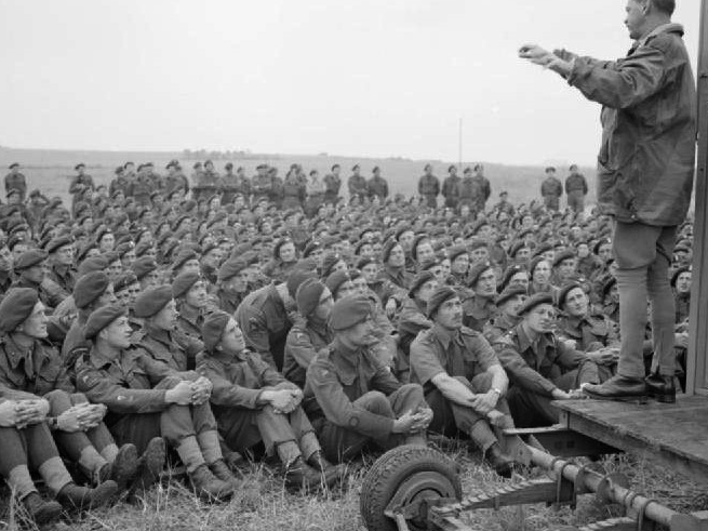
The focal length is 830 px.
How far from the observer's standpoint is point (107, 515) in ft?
16.1

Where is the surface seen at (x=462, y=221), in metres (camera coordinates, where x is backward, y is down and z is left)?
(-23.55, -1.25, -3.06)

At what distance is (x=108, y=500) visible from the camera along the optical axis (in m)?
4.95

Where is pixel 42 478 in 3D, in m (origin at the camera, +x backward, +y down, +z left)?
(-5.00, 1.27, 1.86)

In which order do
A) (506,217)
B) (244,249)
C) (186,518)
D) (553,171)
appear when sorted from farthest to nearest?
1. (553,171)
2. (506,217)
3. (244,249)
4. (186,518)

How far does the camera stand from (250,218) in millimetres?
19320

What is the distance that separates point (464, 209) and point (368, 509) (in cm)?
2163

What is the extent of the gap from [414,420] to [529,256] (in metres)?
7.16

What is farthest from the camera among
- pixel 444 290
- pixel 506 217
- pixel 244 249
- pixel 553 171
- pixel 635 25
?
pixel 553 171

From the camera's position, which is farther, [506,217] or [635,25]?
[506,217]

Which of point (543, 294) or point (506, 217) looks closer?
point (543, 294)

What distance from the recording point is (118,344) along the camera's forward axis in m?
5.71

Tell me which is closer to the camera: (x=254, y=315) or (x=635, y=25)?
(x=635, y=25)

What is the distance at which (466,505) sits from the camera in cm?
381

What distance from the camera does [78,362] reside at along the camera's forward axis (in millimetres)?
5777

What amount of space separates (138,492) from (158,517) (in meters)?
0.40

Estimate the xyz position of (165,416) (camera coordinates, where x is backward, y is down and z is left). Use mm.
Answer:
(-5443, 986, 1225)

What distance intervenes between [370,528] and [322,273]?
574 centimetres

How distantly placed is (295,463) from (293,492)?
0.19m

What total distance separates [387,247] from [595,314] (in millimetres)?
3652

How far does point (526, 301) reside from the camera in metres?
7.01

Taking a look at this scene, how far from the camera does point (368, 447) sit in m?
5.94

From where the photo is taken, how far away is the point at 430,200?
99.2 feet
